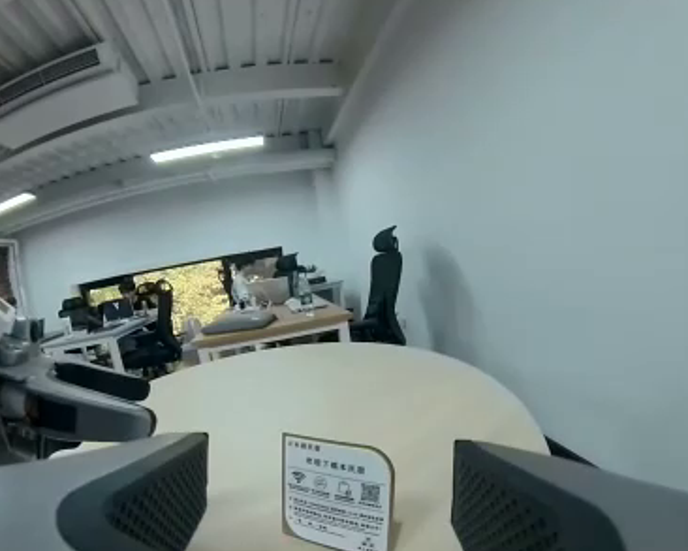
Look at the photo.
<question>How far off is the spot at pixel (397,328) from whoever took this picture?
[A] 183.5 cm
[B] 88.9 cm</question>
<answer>[A]</answer>
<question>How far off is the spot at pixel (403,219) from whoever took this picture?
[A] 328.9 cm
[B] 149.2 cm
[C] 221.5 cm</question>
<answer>[C]</answer>
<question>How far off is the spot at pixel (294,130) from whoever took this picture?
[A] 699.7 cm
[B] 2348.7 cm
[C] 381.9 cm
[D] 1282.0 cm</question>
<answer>[C]</answer>
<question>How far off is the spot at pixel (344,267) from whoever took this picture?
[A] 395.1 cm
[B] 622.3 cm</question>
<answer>[A]</answer>
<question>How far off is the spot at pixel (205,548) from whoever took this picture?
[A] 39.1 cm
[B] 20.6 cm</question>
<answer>[B]</answer>
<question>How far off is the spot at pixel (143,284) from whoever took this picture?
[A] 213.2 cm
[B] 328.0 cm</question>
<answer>[B]</answer>
